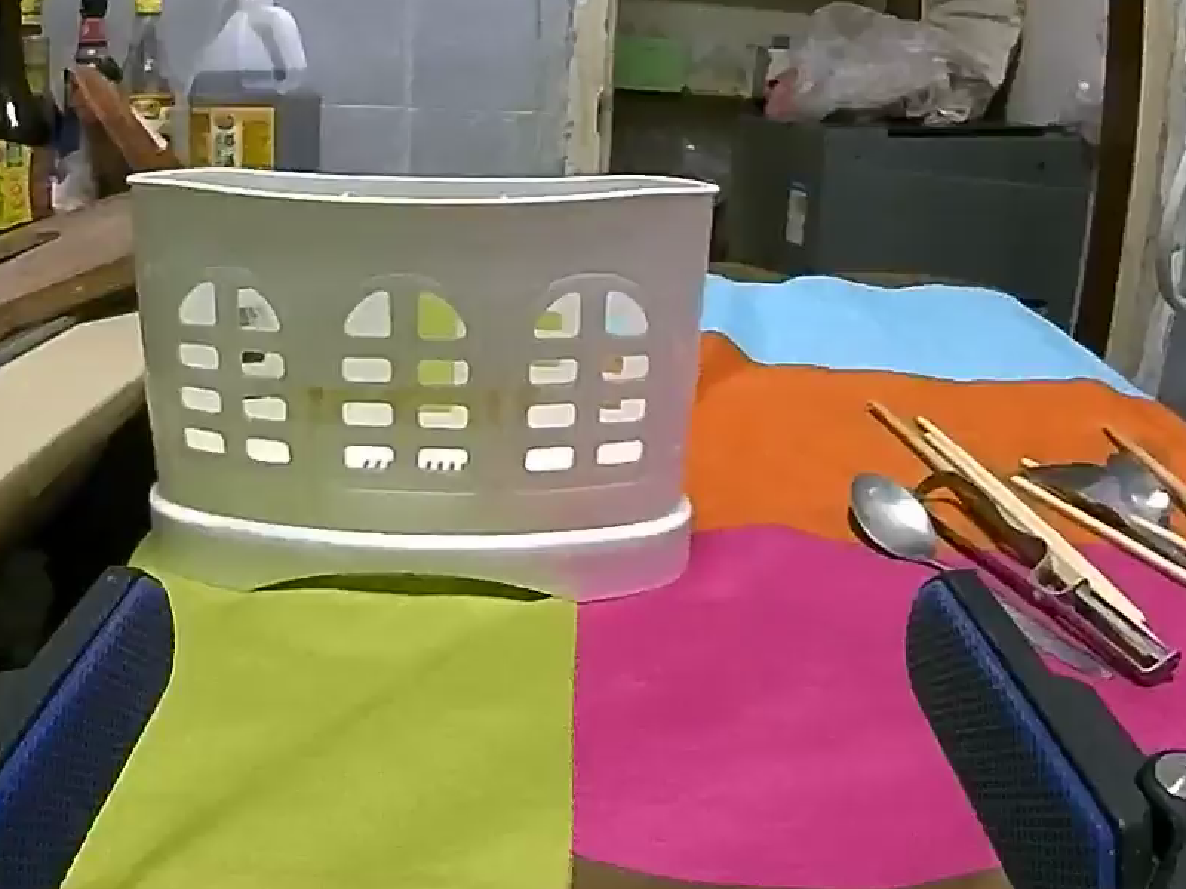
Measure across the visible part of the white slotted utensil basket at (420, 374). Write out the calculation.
Physical size ≈ 17.0 cm
Edges: (151, 380), (688, 389)
Size in pixels = √((688 - 151)² + (389 - 380)²) = 537 px
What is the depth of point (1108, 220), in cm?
100.4
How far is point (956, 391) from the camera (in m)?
0.473
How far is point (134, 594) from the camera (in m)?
0.099
